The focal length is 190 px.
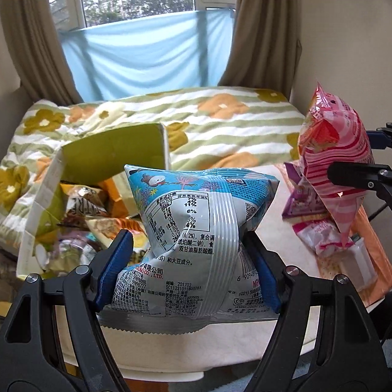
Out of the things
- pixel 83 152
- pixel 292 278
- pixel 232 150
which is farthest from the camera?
pixel 232 150

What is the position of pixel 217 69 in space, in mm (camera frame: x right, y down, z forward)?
(187, -1017, 1255)

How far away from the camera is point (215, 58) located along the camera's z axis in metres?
1.177

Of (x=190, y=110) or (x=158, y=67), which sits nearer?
(x=190, y=110)

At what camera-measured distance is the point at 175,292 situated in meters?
0.074

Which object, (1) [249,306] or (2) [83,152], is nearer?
(1) [249,306]

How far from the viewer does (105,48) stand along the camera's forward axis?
0.963 meters

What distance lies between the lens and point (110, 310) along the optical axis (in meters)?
0.073

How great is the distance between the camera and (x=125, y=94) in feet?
4.330

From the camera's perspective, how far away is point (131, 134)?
0.365m

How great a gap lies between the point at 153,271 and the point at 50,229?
1.095ft

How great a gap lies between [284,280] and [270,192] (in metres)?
0.057

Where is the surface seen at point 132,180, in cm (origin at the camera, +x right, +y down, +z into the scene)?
(-3.9, -0.9, 11.1)

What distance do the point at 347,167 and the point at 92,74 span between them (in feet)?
5.499

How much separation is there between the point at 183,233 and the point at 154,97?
3.884 ft

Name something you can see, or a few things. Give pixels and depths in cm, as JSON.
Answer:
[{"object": "white table", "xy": [289, 251], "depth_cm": 31.3}, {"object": "open green-lined box", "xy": [109, 154], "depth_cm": 38.5}, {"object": "blue-and-silver snack bag", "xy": [197, 230], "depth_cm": 7.7}]

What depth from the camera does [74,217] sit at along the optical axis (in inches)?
11.31

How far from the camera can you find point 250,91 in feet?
3.617
